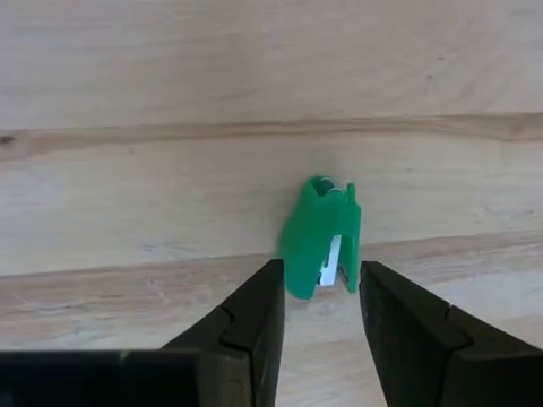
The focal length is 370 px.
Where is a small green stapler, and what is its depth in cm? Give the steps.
Position in the image: (319, 237)
Edges: (279, 237), (360, 239)
Span in pixels = √((360 - 279)² + (239 - 237)²) = 81 px
True span ≈ 2.9 cm
Distance from the camera = focal length · true span / span in pixels = 370 · 2.9 / 81 = 13.2 cm
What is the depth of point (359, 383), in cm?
17.2
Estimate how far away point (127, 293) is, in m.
0.132
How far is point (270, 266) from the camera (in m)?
0.101
